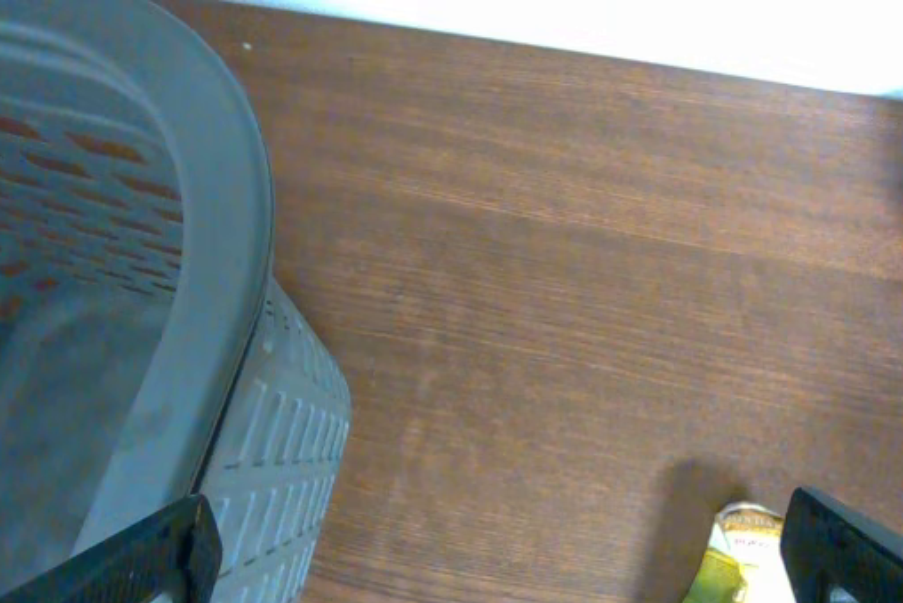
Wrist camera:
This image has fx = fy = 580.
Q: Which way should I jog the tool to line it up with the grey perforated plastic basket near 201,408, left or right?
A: Left
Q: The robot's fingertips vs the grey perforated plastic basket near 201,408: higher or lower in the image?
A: Lower
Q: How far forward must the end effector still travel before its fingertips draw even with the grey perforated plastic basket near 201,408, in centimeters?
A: 2.9 cm
